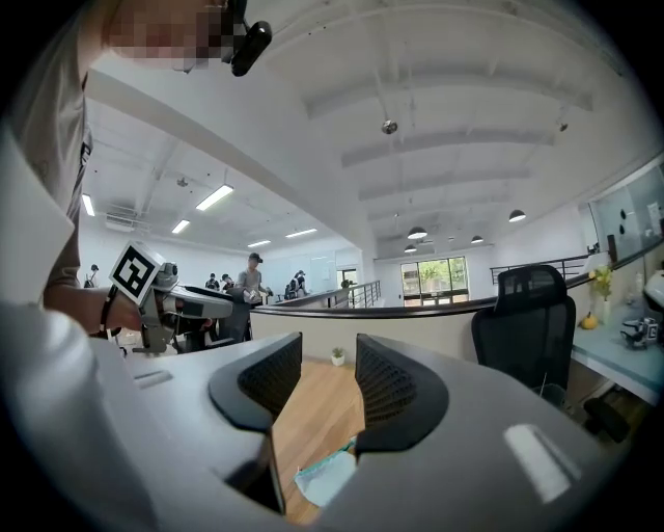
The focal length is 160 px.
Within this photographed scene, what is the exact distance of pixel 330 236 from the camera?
593.7cm

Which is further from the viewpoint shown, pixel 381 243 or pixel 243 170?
pixel 381 243

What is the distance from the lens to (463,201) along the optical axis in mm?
4210

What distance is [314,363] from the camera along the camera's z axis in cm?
73.7

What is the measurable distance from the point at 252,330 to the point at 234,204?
431.4 cm

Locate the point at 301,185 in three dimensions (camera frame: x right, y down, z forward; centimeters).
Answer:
(-36.3, -87.7, 172.5)

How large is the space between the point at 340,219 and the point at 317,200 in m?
0.96

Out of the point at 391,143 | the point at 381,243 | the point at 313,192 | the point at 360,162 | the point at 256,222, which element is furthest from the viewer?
the point at 381,243

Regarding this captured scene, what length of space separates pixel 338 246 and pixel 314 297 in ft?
12.99

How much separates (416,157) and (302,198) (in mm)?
2965

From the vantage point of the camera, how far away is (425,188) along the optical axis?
148.70 inches

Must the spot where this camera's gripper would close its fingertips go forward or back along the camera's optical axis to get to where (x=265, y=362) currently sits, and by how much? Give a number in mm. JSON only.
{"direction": "back", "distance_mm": 38}

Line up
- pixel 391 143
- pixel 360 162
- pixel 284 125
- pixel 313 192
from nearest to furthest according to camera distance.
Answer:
pixel 284 125, pixel 313 192, pixel 391 143, pixel 360 162

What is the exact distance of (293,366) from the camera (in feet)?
0.31

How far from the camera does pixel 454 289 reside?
5391mm

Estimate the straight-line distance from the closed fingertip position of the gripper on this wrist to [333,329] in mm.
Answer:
745

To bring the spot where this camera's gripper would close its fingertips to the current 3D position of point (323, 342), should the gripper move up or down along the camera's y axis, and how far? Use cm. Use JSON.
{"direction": "down", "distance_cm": 39.9}

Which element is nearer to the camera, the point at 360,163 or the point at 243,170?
the point at 243,170

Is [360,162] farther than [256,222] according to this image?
No

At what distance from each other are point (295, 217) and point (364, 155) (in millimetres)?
3308

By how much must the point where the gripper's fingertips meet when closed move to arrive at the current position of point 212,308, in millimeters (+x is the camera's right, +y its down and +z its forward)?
(-170, 19, 86)

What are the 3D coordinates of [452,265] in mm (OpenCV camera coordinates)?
(5046, 243, 5570)

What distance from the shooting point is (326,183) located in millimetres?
2450

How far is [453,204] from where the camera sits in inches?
173.17

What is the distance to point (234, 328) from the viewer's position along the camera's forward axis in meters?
1.37

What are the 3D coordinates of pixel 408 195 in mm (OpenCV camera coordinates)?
(2288, -1917, 4229)

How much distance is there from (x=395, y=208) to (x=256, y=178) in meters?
4.82
